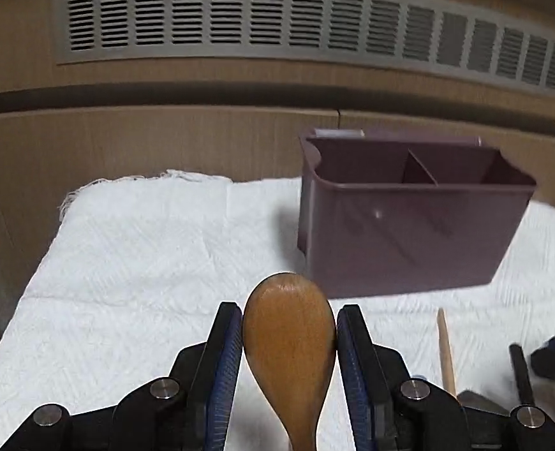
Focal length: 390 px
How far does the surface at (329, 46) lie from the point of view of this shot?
approximately 347 millimeters
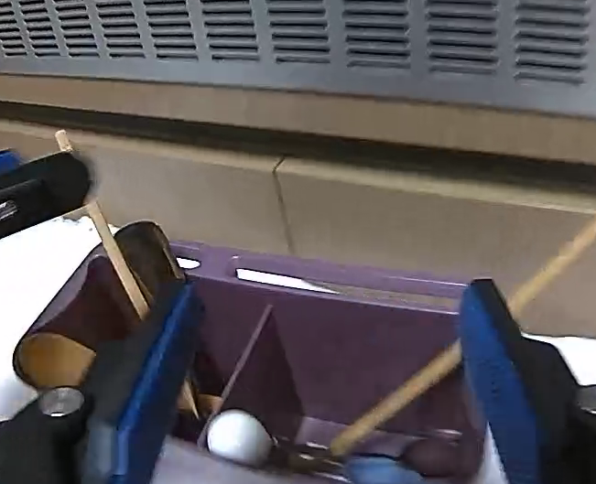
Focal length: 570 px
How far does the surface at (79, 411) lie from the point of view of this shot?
approximately 84 millimeters
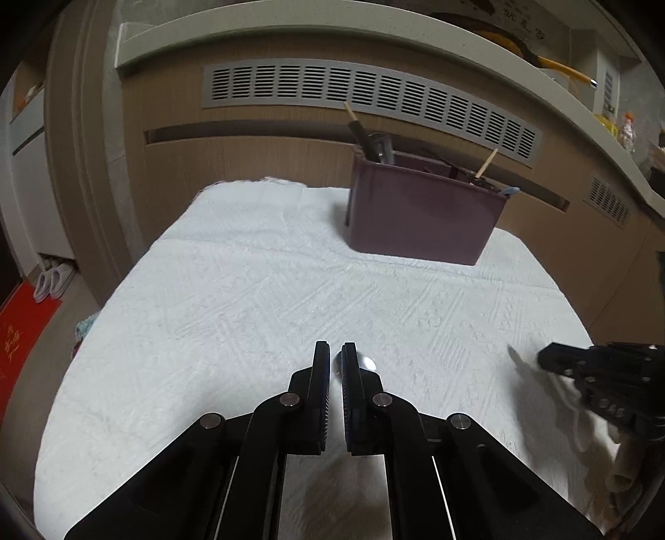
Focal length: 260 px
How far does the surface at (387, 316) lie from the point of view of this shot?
approximately 218 millimeters
